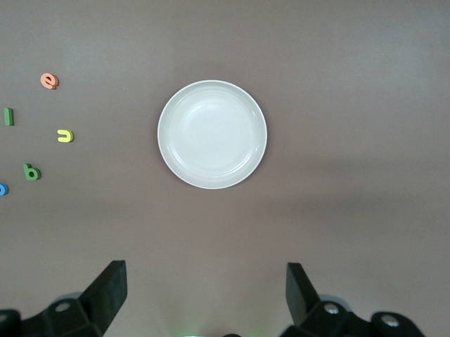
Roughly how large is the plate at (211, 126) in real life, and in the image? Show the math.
Real size ≈ 19.7 cm
Opposite edges: (157, 134), (266, 134)
Size in the image = 266 - 157 = 109 px
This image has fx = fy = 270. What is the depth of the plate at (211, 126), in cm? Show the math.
Depth = focal length · real size / size in the image = 270 · 19.7 / 109 = 48.8 cm
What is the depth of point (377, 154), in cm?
52.3
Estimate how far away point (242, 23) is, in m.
0.467
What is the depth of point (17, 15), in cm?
46.2
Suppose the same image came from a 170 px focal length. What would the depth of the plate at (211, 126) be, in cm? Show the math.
Depth = focal length · real size / size in the image = 170 · 19.7 / 109 = 30.7 cm
